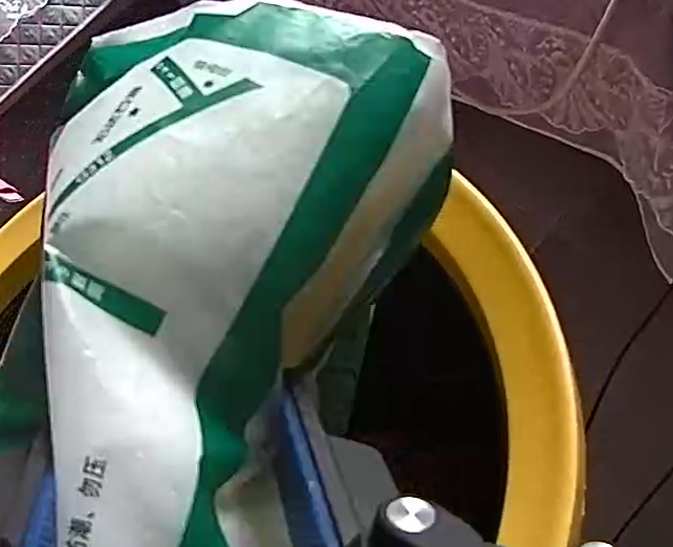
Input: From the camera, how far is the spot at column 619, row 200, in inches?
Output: 25.1
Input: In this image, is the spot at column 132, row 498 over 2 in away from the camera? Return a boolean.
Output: true
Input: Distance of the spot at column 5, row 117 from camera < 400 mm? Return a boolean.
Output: false
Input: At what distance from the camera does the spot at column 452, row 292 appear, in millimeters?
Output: 196
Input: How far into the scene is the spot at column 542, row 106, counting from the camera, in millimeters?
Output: 551
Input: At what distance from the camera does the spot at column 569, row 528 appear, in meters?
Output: 0.126
